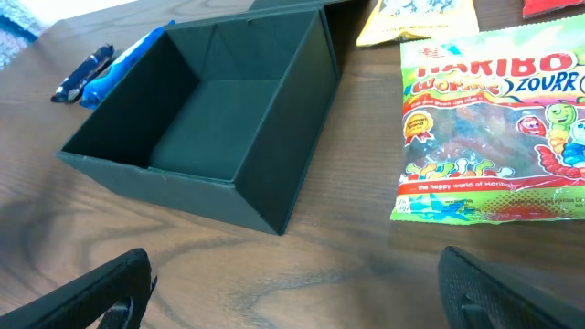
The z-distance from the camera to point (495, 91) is 23 cm.
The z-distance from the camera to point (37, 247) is 32 cm.
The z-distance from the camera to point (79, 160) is 24 cm.
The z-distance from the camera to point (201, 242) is 25 cm.
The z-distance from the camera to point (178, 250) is 26 cm.
